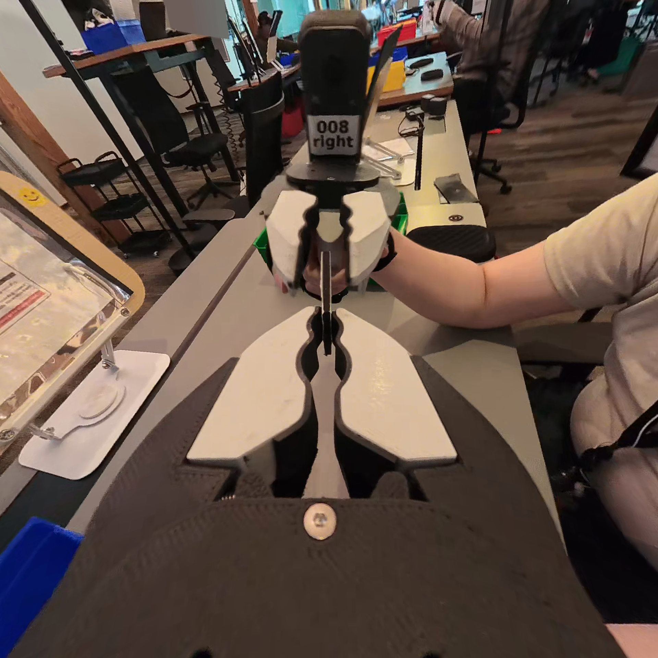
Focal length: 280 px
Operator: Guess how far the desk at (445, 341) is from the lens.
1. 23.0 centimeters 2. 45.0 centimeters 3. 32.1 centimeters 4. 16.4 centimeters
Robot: 2. 45.0 centimeters
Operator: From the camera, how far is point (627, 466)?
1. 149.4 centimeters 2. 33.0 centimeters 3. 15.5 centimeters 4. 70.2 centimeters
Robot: 2. 33.0 centimeters
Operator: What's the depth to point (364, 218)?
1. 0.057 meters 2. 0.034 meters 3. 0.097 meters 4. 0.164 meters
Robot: 4. 0.164 meters
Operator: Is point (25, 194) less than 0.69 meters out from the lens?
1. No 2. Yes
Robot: 2. Yes
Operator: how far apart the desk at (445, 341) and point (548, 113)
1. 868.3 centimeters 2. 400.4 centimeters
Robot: 2. 400.4 centimeters
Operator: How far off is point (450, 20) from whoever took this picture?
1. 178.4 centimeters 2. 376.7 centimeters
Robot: 1. 178.4 centimeters
